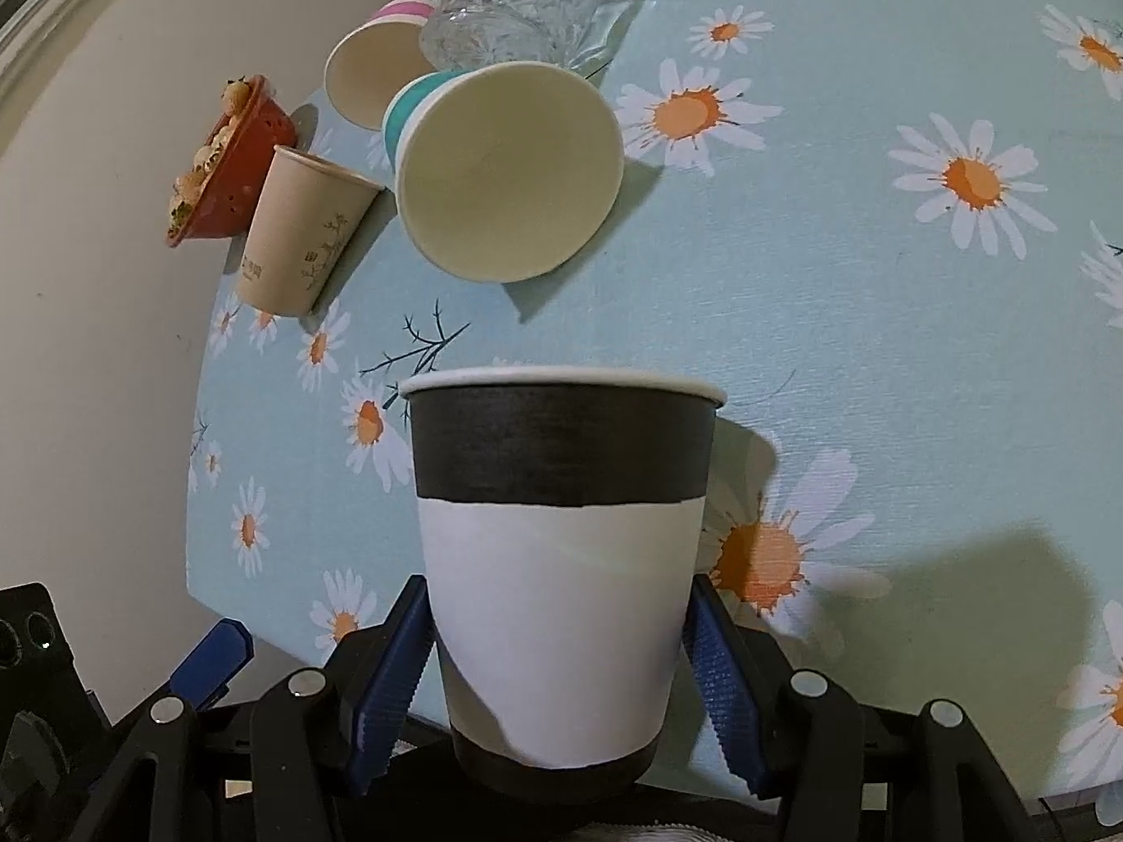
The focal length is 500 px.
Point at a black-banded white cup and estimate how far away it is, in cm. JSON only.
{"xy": [558, 482], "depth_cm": 8.5}
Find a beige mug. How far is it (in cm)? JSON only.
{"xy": [312, 205], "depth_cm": 20.9}
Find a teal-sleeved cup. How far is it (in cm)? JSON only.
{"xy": [508, 157], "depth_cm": 12.8}
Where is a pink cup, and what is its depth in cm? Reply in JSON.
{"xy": [376, 61], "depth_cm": 18.8}
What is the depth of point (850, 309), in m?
0.115
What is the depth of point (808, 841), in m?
0.042
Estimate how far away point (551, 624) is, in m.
0.087
